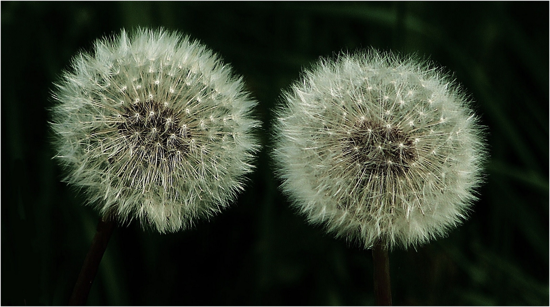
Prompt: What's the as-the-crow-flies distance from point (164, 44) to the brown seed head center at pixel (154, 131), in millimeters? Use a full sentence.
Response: The direct distance between point (164, 44) and the brown seed head center at pixel (154, 131) works out to 22mm.

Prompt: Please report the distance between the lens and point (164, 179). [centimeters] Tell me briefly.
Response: The distance between the lens and point (164, 179) is 12.5cm.

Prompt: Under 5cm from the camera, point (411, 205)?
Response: no

